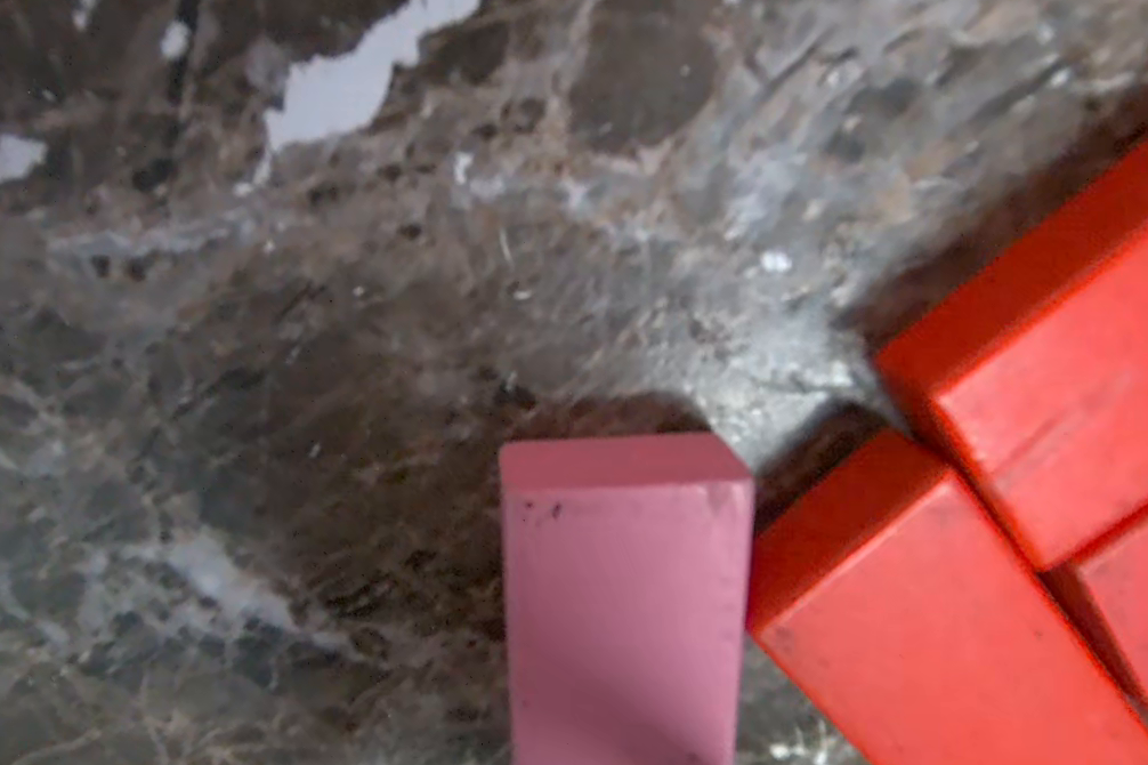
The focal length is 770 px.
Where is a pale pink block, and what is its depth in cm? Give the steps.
Pixel: (625, 517)
Opposite edges: (509, 677), (739, 669)
Span in pixels = √((739 - 509)² + (677 - 669)²) = 230 px
Actual span ≈ 2.8 cm
Distance from the camera = focal length × actual span / span in pixels = 770 × 2.8 / 230 = 9.4 cm
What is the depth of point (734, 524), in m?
0.09
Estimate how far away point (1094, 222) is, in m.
0.09
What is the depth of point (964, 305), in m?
0.09
